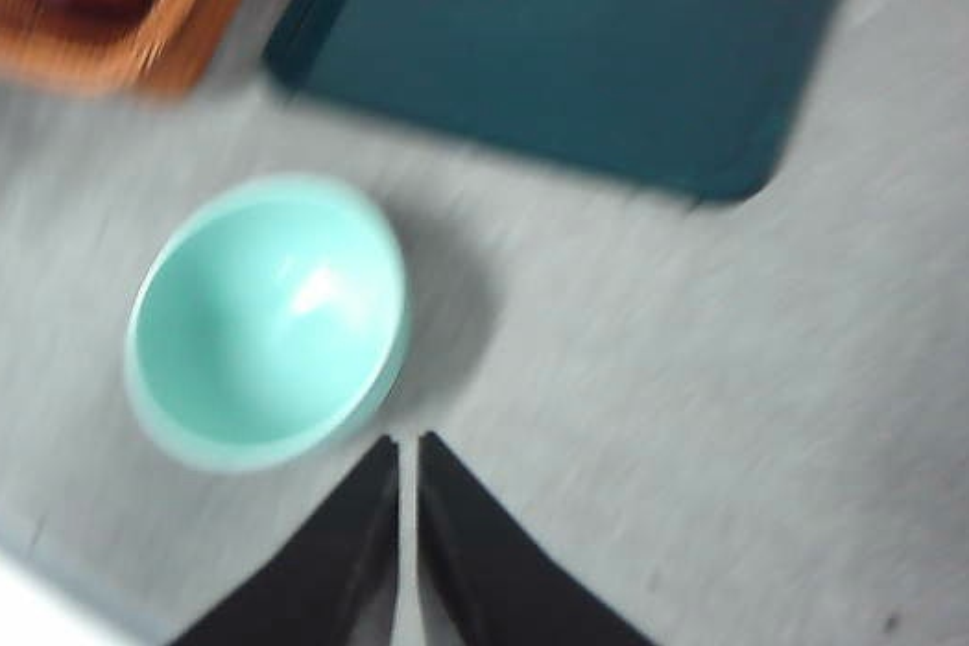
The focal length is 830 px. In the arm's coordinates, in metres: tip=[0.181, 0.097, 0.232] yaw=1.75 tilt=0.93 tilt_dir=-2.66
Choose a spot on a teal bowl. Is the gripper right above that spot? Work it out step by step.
Teal bowl: at (270, 322)
Where the gripper would land: (617, 614)
Gap right in the picture ≈ -0.141 m
Gap up in the picture ≈ 0.126 m
Picture right, in the arm's axes = (cos(yaw), sin(yaw)) = (cos(1.75), sin(1.75)) = (-0.178, 0.984)
Picture up, in the arm's axes = (-sin(yaw), cos(yaw)) = (-0.984, -0.178)
Move = gap right · picture right + gap up · picture up = -0.141 · (-0.178, 0.984) + 0.126 · (-0.984, -0.178) = (-0.099, -0.161) m
New position = tip + move = (0.181, 0.097) + (-0.099, -0.161) = (0.082, -0.064) m
Distance to move = √((-0.099)² + (-0.161)²) = 0.189 m
Lined up (within 0.02 m)? 0.189 ≥ 0.02, so no
